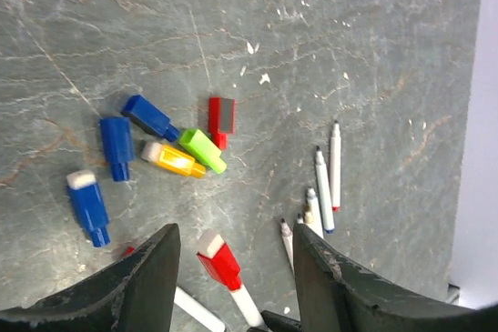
**Check whether the width of the blue cap at <116, 136> is under 30 mm. Yes or no?**
Yes

**Could you estimate how far the green cap at <193, 139> is from the camera? Roughly is fine.**
Approx. 214 mm

**Given the blue cap at <116, 136> and the pen at <320, 166>, return the one closer to the camera.**
The blue cap

**Tell me how far it is between the green cap at <193, 139> and the pen at <320, 166>. Roughly is fine.**
Approx. 144 mm

**Before I go further, how long is the blue cap at <116, 136>? Roughly is fine.**
Approx. 33 mm

